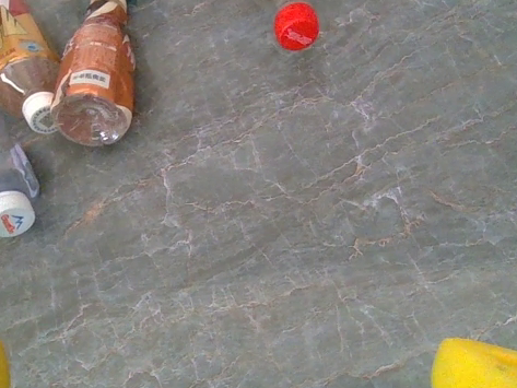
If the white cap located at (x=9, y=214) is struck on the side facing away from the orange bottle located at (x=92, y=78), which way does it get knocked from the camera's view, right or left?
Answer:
Right
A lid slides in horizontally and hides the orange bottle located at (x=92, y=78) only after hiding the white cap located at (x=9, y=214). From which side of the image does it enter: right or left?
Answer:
Left
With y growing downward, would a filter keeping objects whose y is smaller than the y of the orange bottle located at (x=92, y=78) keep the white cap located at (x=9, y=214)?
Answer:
No
